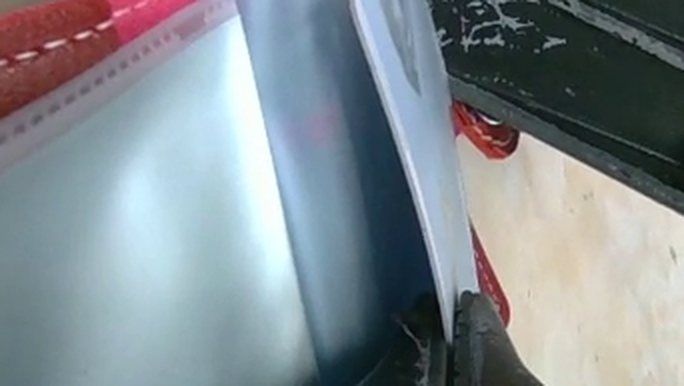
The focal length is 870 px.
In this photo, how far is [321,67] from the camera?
13.4cm

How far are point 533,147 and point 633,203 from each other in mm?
75

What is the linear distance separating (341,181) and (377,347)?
27 mm

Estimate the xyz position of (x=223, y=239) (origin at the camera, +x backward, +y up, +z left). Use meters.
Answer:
(-0.123, -0.006, 0.016)

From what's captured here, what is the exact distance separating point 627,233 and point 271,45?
0.184 m

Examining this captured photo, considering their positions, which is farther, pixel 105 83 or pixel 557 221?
pixel 557 221

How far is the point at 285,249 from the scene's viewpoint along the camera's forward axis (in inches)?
5.16

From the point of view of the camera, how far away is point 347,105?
13.6cm

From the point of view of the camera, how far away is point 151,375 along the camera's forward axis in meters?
0.113

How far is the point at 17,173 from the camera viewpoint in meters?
0.102

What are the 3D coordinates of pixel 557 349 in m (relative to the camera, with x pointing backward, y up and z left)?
(-0.221, -0.041, -0.056)

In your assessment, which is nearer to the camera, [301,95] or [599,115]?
[301,95]

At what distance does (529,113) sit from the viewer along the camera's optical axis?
154 millimetres

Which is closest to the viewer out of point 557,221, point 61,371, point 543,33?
point 61,371

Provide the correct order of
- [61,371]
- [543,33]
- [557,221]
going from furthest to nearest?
[557,221], [543,33], [61,371]

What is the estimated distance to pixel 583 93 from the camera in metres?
0.155

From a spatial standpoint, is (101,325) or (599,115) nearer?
(101,325)

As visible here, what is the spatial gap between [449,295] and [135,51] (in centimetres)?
5.8

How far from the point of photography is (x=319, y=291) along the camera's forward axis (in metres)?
0.133

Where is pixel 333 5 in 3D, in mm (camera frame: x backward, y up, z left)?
(-135, 29, 1)

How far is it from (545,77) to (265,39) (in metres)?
0.053

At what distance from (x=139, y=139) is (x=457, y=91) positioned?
6.3 centimetres

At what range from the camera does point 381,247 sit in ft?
0.456
